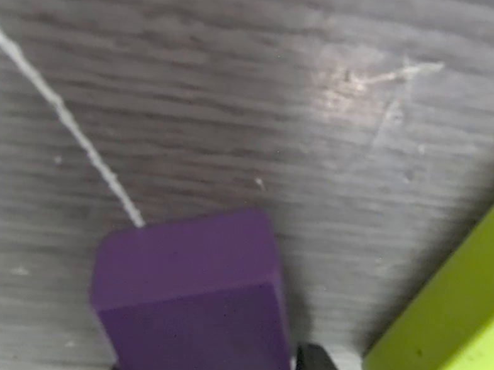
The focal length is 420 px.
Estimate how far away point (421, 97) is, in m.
0.065
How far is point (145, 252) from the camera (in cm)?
7.0
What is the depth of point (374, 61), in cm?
6.1
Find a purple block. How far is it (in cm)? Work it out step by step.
Position in the image: (188, 280)
Edges: (117, 356), (287, 332)
Apparent size = sqrt((287 - 117)^2 + (356 - 332)^2) = 172 px
True size ≈ 2.9 cm
Depth = focal length * true size / apparent size = 420 * 2.9 / 172 = 7.1 cm
